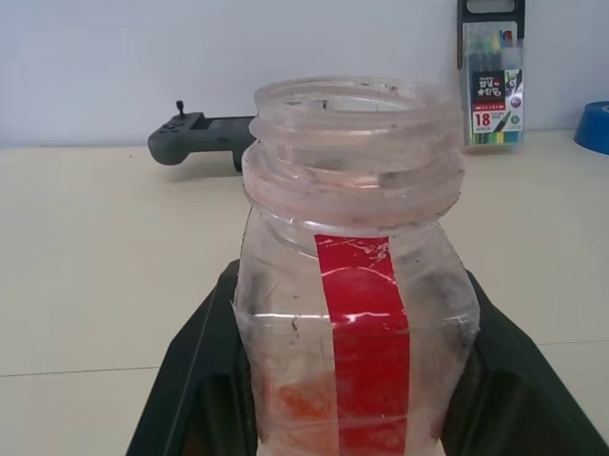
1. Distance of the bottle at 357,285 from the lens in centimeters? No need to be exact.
6
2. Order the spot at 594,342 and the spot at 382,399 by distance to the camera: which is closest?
spot at 382,399
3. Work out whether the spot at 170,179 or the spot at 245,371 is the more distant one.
spot at 170,179
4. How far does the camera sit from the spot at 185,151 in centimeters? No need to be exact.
38
